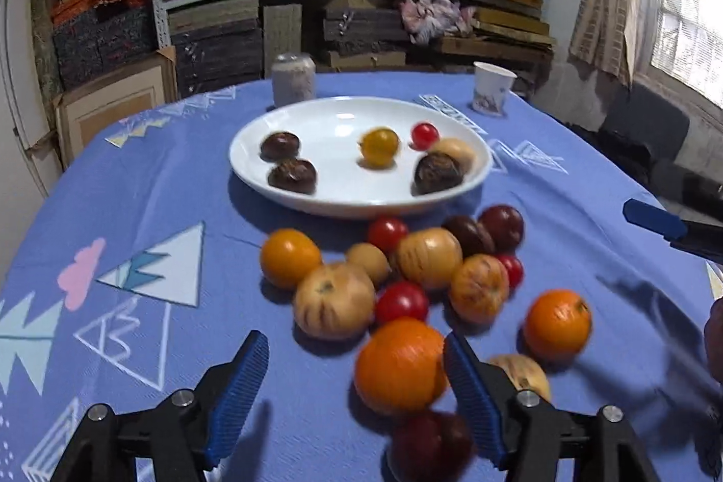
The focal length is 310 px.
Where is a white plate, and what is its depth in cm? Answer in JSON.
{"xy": [329, 127], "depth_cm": 36.8}
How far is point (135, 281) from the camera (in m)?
0.20
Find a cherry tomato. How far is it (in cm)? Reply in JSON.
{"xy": [403, 298], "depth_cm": 16.9}
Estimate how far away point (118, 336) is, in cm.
16.8
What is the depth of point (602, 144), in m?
0.88
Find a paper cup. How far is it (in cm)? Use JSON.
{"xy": [493, 81], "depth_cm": 41.8}
